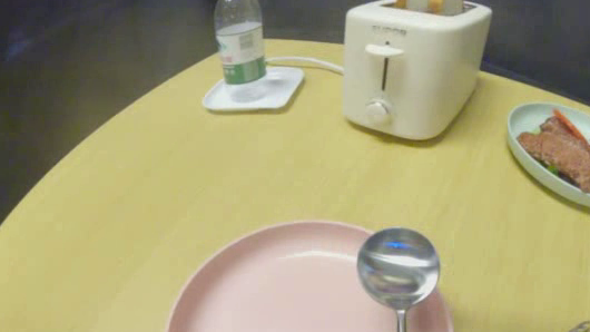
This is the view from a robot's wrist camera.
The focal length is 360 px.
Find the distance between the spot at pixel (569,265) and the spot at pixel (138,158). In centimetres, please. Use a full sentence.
The 3D distance between the spot at pixel (569,265) and the spot at pixel (138,158) comes to 54.7cm.
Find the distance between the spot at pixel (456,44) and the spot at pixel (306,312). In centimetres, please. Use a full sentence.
The 3D distance between the spot at pixel (456,44) and the spot at pixel (306,312) comes to 32.8cm.
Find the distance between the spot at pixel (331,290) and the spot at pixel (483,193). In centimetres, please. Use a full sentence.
The 3D distance between the spot at pixel (331,290) and the spot at pixel (483,193) comes to 20.6cm.
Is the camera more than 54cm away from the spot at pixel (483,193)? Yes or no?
no
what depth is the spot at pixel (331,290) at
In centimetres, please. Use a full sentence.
The range from the camera to the spot at pixel (331,290) is 27.3cm.
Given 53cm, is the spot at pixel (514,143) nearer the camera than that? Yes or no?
yes
